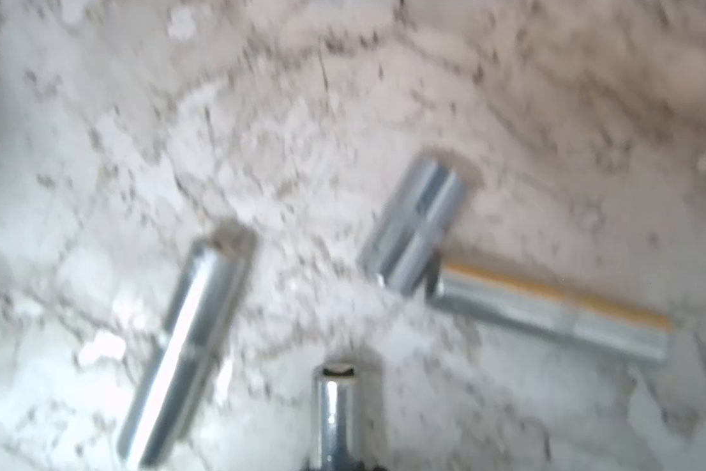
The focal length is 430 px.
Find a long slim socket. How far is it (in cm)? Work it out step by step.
Pixel: (539, 308)
Opposite edges: (428, 280), (671, 342)
Apparent size = √((671 - 428)² + (342 - 280)²) = 251 px
Physical size ≈ 5.2 cm
Depth = focal length × physical size / apparent size = 430 × 5.2 / 251 = 8.9 cm
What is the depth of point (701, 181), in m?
0.094
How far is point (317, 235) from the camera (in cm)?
9.8
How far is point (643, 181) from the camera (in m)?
0.095
